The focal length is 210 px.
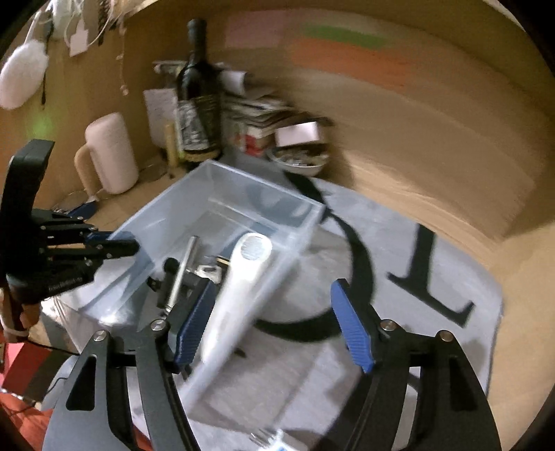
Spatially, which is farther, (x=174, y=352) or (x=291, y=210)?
(x=291, y=210)

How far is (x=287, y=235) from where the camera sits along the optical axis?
279mm

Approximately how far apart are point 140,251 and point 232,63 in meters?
0.44

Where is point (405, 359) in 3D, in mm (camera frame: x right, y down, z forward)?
(46, 44, 53)

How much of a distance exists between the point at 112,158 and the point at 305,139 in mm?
348

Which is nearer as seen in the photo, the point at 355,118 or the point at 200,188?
the point at 200,188

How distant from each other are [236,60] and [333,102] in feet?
0.81

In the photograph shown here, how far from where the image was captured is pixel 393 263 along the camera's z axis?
26.9 centimetres

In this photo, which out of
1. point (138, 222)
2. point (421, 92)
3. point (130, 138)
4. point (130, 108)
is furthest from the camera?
point (130, 138)

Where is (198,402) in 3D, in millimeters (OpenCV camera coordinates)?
(-69, 161, 144)

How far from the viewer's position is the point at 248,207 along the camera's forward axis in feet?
0.95

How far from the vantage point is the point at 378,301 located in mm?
232

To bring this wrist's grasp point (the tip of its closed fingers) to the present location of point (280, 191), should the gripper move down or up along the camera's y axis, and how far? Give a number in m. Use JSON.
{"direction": "up", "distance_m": 0.081}

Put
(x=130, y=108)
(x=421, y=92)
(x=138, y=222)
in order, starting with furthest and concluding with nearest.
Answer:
1. (x=130, y=108)
2. (x=421, y=92)
3. (x=138, y=222)

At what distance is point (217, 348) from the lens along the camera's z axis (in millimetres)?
169

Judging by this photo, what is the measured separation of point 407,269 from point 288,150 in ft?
0.91

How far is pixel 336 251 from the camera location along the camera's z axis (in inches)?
11.03

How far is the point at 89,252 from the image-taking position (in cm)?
13.5

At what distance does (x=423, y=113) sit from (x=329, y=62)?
186 millimetres

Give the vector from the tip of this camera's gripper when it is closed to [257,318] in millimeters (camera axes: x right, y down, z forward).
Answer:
(-17, 56, 83)

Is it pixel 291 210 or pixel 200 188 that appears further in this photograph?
pixel 200 188

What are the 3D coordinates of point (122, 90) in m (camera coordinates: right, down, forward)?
(-0.301, -0.281, 0.279)

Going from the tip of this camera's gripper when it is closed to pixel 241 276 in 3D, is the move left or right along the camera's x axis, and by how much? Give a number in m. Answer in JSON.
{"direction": "left", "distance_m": 0.031}

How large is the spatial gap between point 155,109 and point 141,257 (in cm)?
33.0

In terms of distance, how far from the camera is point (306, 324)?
21.1 cm

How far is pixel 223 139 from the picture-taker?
35.4 cm

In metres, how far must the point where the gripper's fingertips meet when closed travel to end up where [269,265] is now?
0.10
